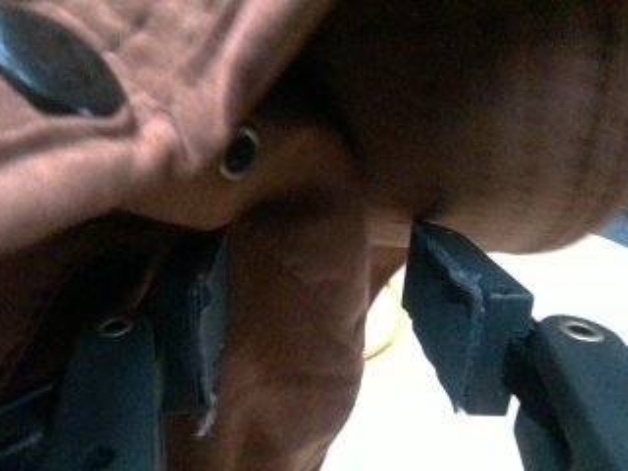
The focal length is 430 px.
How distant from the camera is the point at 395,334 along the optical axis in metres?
0.396

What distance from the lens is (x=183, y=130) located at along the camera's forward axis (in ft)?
0.251

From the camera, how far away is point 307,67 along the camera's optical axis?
104 mm

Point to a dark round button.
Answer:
(46,61)

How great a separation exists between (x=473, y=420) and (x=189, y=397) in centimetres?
30.4

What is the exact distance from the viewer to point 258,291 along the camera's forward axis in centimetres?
11.9

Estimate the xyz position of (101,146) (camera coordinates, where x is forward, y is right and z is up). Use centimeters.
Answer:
(6.8, -3.6, 1.5)

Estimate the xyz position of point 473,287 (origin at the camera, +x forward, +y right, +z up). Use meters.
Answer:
(0.076, 0.027, -0.009)

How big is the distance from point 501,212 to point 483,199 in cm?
1.4

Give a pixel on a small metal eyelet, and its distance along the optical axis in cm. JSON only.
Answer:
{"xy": [240, 152], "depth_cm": 8.7}

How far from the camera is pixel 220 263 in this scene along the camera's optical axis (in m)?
0.084

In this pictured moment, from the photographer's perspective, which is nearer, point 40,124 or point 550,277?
point 40,124

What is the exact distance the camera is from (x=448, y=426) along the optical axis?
1.047 ft

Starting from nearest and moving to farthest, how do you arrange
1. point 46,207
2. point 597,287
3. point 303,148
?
point 46,207 < point 303,148 < point 597,287

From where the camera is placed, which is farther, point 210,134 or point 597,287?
point 597,287

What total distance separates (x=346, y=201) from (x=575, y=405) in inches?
2.83

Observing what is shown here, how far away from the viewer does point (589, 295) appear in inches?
17.43

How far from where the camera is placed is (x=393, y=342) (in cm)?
38.7

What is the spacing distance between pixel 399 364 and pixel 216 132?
32.8 centimetres
